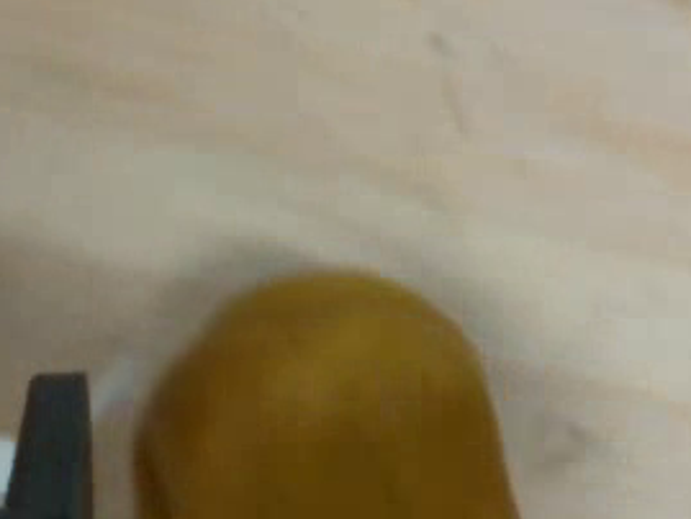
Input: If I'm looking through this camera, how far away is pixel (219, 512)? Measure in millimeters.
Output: Roughly 223mm.
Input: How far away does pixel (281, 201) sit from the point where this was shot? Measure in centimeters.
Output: Roughly 27.7cm.
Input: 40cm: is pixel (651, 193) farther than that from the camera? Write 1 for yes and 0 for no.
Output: 0
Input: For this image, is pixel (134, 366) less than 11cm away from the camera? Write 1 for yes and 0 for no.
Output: 0
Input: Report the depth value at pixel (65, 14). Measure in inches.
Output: Roughly 10.9in.
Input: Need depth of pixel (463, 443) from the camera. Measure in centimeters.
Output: Roughly 23.2cm.
